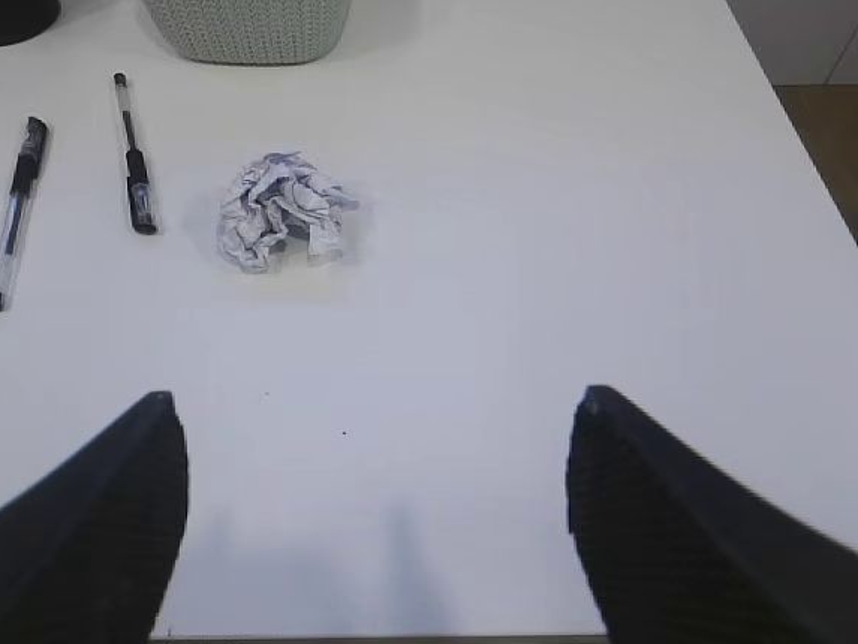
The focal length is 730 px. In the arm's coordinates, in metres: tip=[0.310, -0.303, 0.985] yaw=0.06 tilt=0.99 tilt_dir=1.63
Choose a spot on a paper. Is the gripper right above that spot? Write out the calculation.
Paper: at (280, 198)
Where the gripper would land: (367, 601)
Gap right in the picture ~ -0.044 m
Gap up in the picture ~ 0.196 m
Picture right, in the arm's axes = (cos(yaw), sin(yaw)) = (cos(0.06), sin(0.06)) = (0.998, 0.060)
Picture up, in the arm's axes = (-sin(yaw), cos(yaw)) = (-0.060, 0.998)
Move = gap right * picture right + gap up * picture up = -0.044 * (0.998, 0.060) + 0.196 * (-0.060, 0.998) = (-0.056, 0.193) m
Target = tip + move = (0.310, -0.303) + (-0.056, 0.193) = (0.254, -0.110) m
Distance to move = sqrt((-0.056)**2 + 0.193**2) = 0.201 m
Lined up (within 0.02 m)? 0.201 >= 0.02, so no
